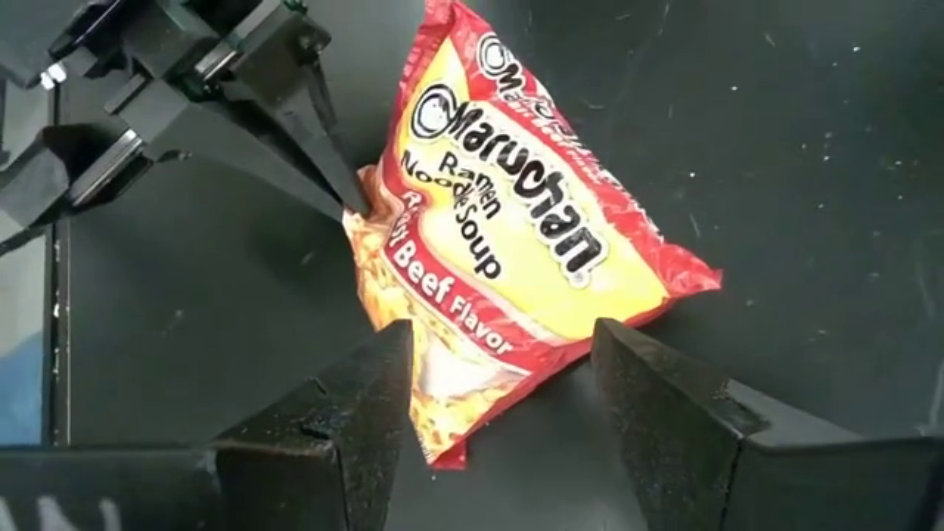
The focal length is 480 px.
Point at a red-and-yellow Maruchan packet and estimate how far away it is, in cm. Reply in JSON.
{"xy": [509, 245], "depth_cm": 15.6}
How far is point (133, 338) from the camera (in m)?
0.257
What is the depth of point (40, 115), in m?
0.336
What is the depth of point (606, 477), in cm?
16.5
